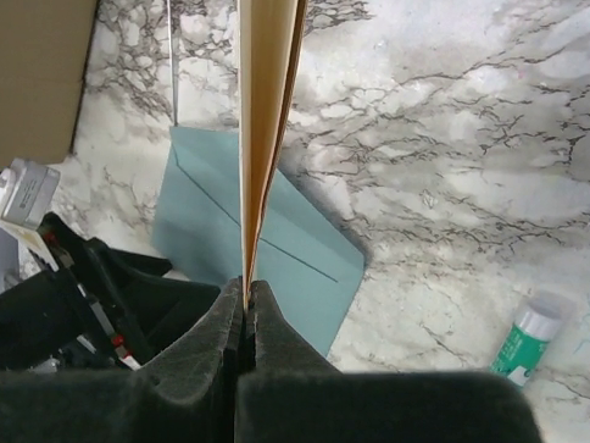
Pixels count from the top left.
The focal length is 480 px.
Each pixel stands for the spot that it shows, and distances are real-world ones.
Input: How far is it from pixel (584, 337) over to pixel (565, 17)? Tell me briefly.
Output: Around 15.8 cm, point to point.
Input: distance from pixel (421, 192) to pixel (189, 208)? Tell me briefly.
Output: Close to 22.0 cm.
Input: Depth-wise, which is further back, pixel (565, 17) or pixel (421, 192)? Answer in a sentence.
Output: I think pixel (421, 192).
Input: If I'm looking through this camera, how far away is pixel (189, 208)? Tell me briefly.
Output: Around 43.1 cm.
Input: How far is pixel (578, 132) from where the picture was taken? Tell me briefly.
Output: 23.8 cm or so.
